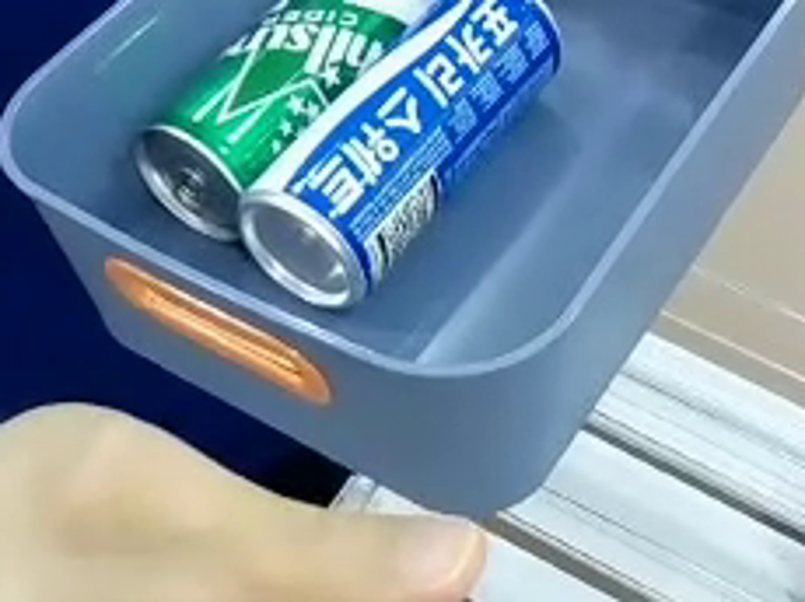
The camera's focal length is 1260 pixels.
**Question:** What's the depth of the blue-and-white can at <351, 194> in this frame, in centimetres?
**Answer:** It's roughly 38 cm from the lens.

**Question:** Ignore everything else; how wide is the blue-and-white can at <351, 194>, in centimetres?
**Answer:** My estimate is 5 cm.

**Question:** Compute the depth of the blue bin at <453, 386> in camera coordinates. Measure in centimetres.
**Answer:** 32 cm from the camera.

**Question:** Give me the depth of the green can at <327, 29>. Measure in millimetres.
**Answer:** 422 mm or so.

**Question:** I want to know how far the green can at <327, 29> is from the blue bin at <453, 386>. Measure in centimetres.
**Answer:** Straight line: 17 cm.

